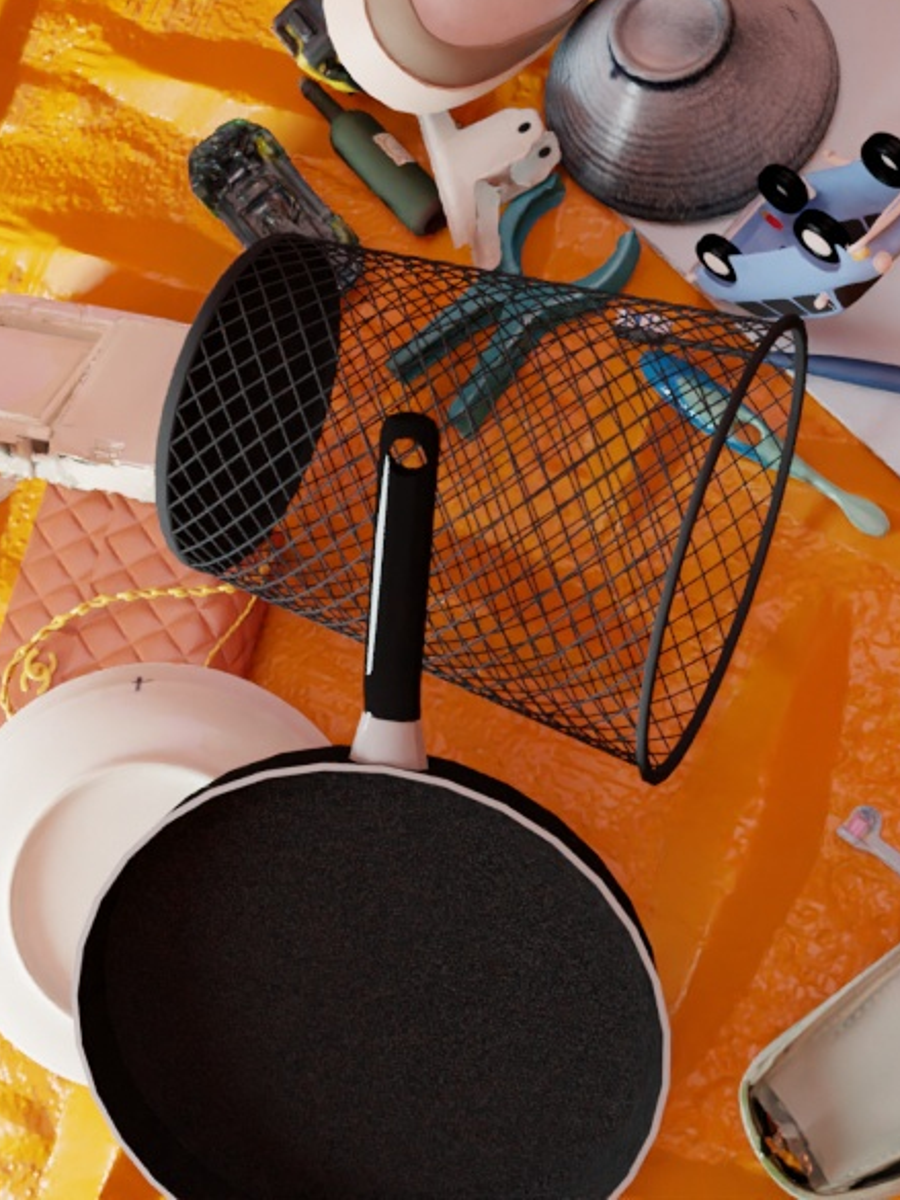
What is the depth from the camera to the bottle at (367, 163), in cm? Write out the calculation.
Edge pixels: (302, 80), (441, 228)
Real span across the line of sight: about 9.6 cm
Span in the image = sqrt((441 - 302)^2 + (228 - 80)^2) = 203 px
Focal length: about 1880 px
Depth = focal length * real span / span in the image = 1880 * 9.6 / 203 = 88.9 cm
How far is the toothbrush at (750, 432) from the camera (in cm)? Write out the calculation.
Edge pixels: (642, 354), (877, 537)
Real span across the line of sight: about 12.8 cm
Span in the image = sqrt((877 - 642)^2 + (537 - 354)^2) = 298 px
Depth = focal length * real span / span in the image = 1880 * 12.8 / 298 = 80.8 cm
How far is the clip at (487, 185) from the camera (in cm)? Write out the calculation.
Edge pixels: (495, 111), (495, 269)
Real span across the line of sight: about 7.2 cm
Span in the image = 269 - 111 = 158 px
Depth = focal length * real span / span in the image = 1880 * 7.2 / 158 = 85.7 cm
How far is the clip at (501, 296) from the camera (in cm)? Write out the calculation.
Edge pixels: (634, 232), (460, 435)
Real span across the line of sight: about 12.2 cm
Span in the image = sqrt((634 - 460)^2 + (435 - 232)^2) = 267 px
Depth = focal length * real span / span in the image = 1880 * 12.2 / 267 = 85.9 cm
